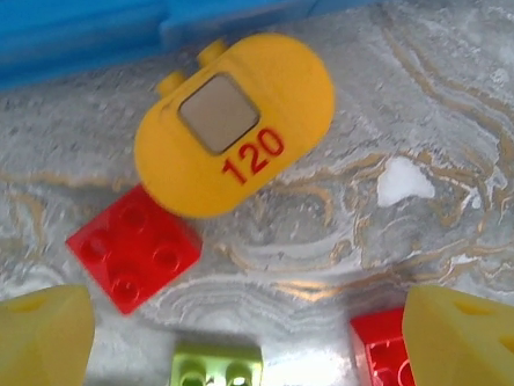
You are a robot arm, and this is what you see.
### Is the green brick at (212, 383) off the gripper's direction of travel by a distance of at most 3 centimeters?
no

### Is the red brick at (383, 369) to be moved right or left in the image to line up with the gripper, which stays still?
left

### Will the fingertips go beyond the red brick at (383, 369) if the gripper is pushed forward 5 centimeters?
yes

